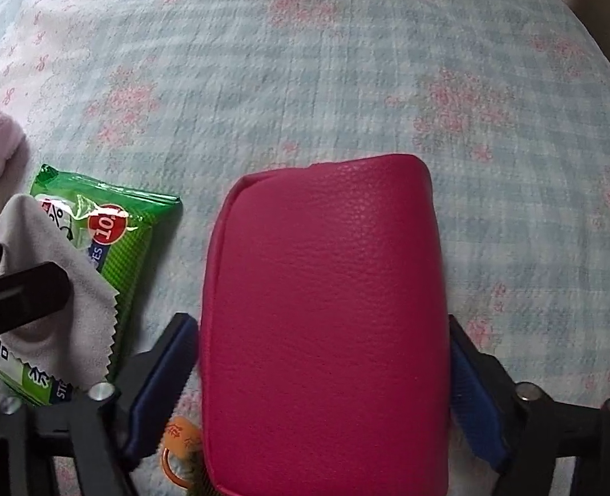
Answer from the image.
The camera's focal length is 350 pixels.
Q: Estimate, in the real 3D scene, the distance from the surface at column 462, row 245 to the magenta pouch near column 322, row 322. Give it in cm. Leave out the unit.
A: 7.2
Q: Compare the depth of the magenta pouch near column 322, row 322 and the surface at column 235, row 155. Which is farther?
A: surface at column 235, row 155
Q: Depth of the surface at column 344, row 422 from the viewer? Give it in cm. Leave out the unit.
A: 7.3
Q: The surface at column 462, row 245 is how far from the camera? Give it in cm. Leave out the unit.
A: 12.5
